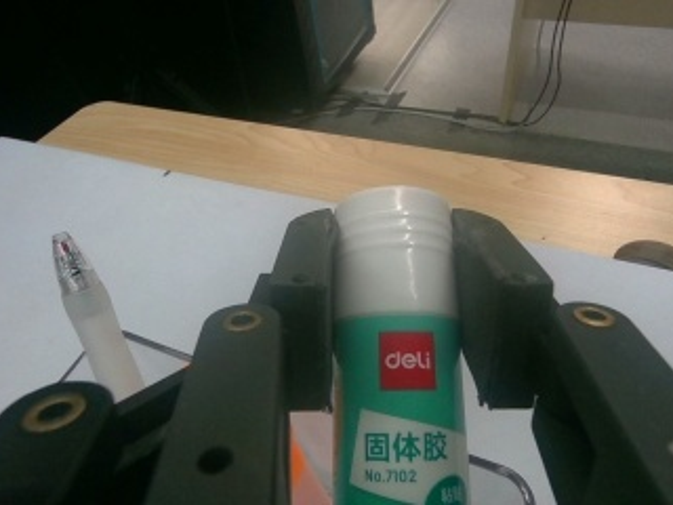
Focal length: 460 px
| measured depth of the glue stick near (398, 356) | 84 millimetres |
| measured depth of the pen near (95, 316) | 131 millimetres |
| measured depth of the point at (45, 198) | 365 millimetres |
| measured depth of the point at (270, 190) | 367 millimetres |
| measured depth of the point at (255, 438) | 52 millimetres |
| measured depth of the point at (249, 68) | 1359 millimetres |
